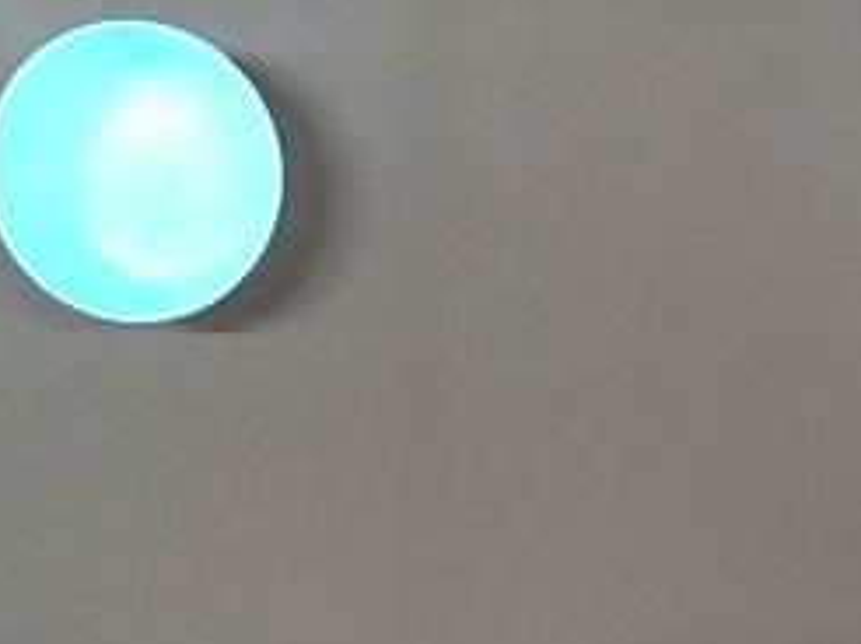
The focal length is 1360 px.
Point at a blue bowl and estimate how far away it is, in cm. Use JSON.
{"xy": [134, 162], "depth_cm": 57.6}
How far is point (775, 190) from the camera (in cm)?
58.1
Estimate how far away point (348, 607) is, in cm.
60.6
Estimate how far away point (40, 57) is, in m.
0.537
